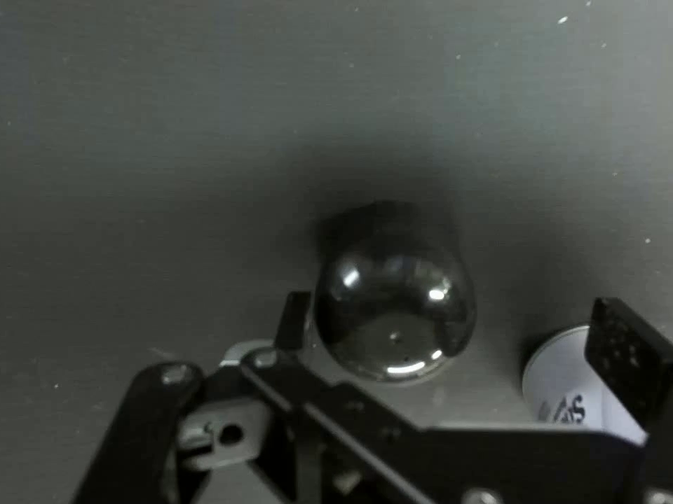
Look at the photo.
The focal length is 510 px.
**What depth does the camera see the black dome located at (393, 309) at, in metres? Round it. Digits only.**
0.15

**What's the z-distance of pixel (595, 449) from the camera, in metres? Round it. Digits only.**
0.09

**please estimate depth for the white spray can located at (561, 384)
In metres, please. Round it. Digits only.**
0.18

